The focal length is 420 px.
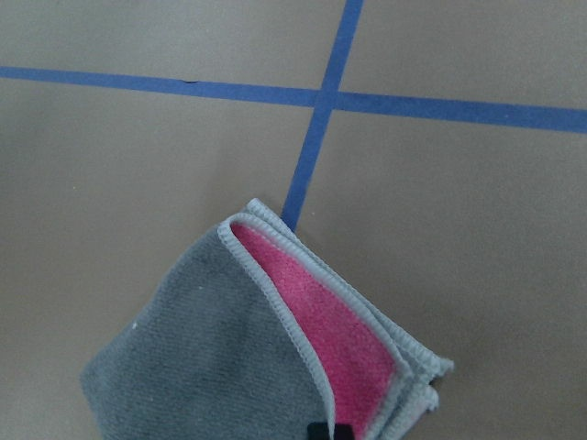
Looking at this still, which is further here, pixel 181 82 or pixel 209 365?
pixel 181 82

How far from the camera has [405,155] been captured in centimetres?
19.4

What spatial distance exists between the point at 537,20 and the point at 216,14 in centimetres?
18.1

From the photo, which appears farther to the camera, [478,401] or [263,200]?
[263,200]

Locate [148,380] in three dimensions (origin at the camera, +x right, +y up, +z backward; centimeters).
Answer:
(-6.9, -7.7, -19.9)

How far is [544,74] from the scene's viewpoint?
0.179 m

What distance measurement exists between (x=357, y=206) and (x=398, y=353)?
0.067 m

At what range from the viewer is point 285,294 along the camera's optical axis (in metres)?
0.189

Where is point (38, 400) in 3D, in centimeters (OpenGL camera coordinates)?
(-15.0, -10.7, -24.7)

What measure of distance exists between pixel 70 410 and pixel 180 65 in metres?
0.214

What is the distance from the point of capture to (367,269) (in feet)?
0.617

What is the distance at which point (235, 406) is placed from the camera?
188 millimetres

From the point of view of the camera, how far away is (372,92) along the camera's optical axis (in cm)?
20.9

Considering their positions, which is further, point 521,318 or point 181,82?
point 181,82

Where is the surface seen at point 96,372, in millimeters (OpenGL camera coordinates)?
(-97, -76, -209)

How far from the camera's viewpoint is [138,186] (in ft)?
0.843

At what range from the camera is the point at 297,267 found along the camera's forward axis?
190mm

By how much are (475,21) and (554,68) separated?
4.3cm

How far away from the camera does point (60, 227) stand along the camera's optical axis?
0.276 metres

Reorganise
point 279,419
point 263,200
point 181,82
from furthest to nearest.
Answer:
point 181,82 → point 263,200 → point 279,419

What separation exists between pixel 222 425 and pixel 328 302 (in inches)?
2.90

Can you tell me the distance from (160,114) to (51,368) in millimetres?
166

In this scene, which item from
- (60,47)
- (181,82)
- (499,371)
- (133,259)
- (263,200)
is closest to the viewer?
(499,371)
